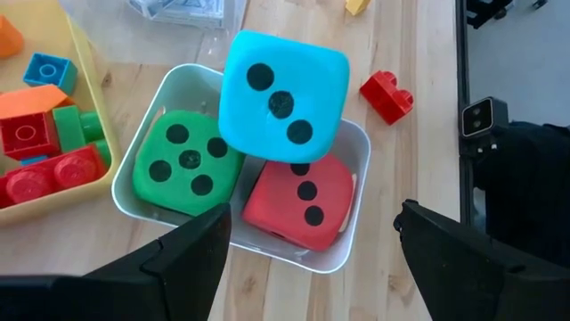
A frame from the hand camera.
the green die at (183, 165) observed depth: 0.230 meters
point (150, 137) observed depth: 0.231 meters
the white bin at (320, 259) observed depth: 0.261 meters
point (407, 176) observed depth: 0.370 meters
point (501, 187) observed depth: 0.395 meters
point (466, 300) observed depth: 0.071 meters
